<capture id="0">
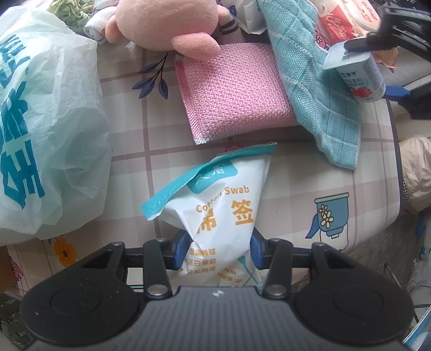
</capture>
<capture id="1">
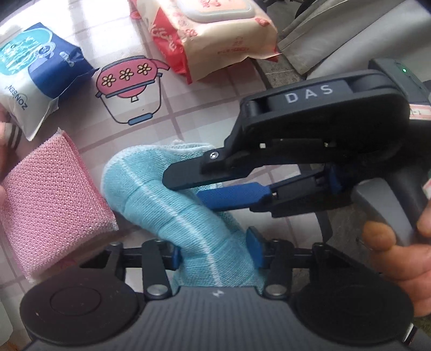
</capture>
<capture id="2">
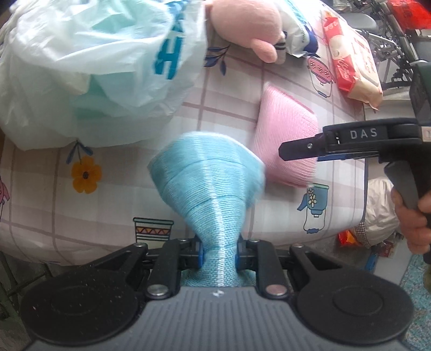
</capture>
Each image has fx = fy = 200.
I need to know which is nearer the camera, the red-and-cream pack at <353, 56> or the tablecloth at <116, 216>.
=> The tablecloth.
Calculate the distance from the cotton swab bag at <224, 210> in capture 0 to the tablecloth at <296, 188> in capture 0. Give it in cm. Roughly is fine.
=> ~9 centimetres.
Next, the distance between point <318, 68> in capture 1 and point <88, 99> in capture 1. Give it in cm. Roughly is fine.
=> ~86 centimetres.
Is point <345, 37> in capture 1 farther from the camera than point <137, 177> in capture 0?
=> Yes.
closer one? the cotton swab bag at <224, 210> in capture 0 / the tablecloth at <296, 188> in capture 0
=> The cotton swab bag.
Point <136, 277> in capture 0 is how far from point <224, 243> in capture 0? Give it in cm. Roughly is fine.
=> ~10 centimetres.
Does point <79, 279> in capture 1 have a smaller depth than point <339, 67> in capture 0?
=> Yes.
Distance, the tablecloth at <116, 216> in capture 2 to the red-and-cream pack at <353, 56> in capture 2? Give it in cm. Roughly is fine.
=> ~43 centimetres.
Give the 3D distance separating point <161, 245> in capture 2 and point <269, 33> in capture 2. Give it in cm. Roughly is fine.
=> ~25 centimetres.
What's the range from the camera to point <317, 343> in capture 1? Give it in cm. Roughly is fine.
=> ~4 centimetres.
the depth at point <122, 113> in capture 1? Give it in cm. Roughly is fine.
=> ~18 centimetres.
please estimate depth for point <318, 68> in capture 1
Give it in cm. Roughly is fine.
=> ~67 centimetres.
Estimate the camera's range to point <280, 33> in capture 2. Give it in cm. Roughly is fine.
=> ~18 centimetres.
